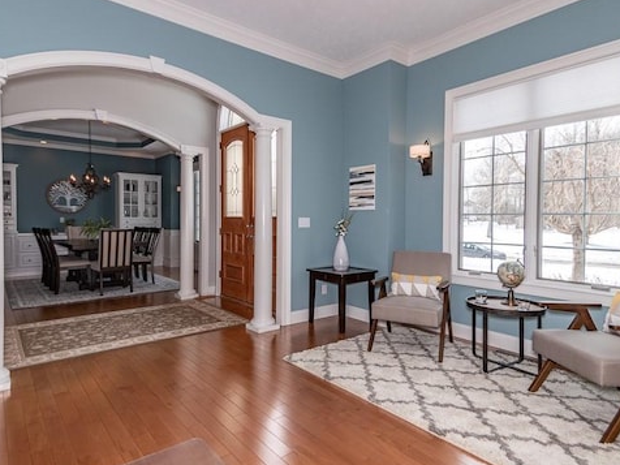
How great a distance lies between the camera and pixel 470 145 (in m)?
4.10

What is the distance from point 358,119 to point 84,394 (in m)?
3.89

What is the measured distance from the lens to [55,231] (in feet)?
29.2

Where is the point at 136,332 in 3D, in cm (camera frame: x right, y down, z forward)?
(-183, 106, 424)

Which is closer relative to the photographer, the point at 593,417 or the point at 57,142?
the point at 593,417

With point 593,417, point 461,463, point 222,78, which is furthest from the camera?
point 222,78

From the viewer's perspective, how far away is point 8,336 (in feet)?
13.3

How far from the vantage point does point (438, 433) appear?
2233 millimetres

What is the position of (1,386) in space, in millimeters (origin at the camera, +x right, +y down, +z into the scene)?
(-2134, 1066, 2808)

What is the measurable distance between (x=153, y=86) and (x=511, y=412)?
6.09m

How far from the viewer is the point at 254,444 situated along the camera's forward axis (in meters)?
2.16

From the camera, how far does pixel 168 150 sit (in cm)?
979

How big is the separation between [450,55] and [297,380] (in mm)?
3594

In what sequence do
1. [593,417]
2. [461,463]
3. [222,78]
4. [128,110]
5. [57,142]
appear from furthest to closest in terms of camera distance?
1. [57,142]
2. [128,110]
3. [222,78]
4. [593,417]
5. [461,463]

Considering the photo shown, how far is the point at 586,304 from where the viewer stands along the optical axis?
280 cm

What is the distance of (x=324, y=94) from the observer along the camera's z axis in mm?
4863

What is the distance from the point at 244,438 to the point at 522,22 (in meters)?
4.07

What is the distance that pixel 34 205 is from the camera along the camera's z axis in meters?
8.78

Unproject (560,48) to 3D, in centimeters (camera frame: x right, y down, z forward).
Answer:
(214, -157, 332)

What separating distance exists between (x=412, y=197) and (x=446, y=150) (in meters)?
0.66

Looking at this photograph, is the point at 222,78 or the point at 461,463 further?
the point at 222,78

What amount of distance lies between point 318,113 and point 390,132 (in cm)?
93

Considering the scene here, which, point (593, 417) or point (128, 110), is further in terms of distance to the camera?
point (128, 110)
